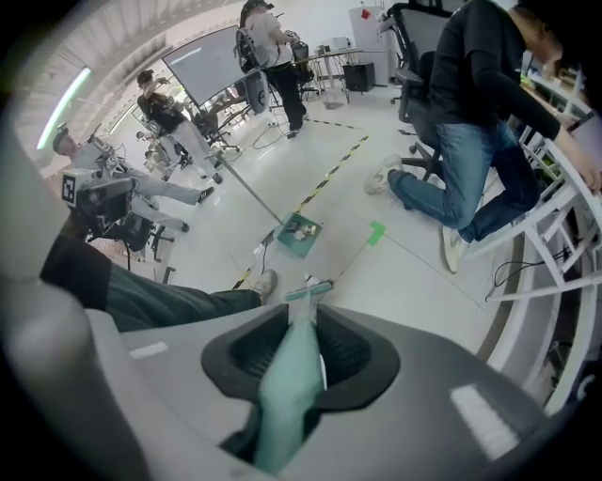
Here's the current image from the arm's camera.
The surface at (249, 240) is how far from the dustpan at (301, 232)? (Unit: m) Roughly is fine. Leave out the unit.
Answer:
0.43
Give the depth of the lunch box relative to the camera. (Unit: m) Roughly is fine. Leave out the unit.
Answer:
Not in view.
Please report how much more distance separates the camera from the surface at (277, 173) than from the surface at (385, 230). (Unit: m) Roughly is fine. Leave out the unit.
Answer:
0.51
